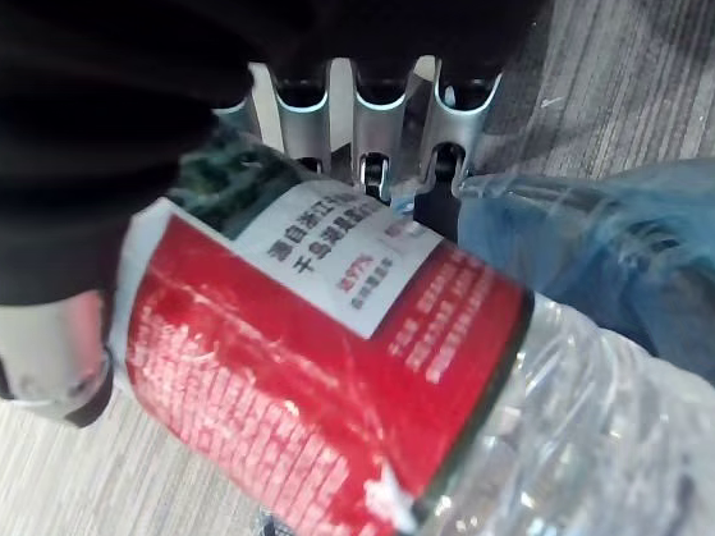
As for the spot at pixel <0, 122> and the spot at pixel <619, 348>, the farther away is the spot at pixel <619, 348>.
The distance between the lens and the spot at pixel <404, 271> is 0.05 m.
The spot at pixel <605, 375> has a depth from the camera of 0.07 m.
Going straight from the spot at pixel <619, 348> to the spot at pixel <0, 122> covers 0.09 m.
In the depth comparison of the spot at pixel <595, 376> and the spot at pixel <77, 512>, the closer one is the spot at pixel <595, 376>.
The estimated distance from the spot at pixel <580, 461> to the spot at pixel <77, 512> is 1.11 m.
Measured from the camera, the spot at pixel <580, 461> is 0.06 m away.
